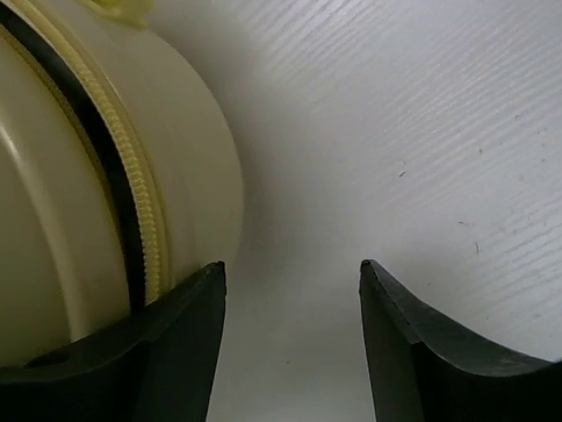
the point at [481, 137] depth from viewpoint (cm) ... 20.0
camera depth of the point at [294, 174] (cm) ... 23.0
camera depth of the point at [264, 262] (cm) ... 24.6
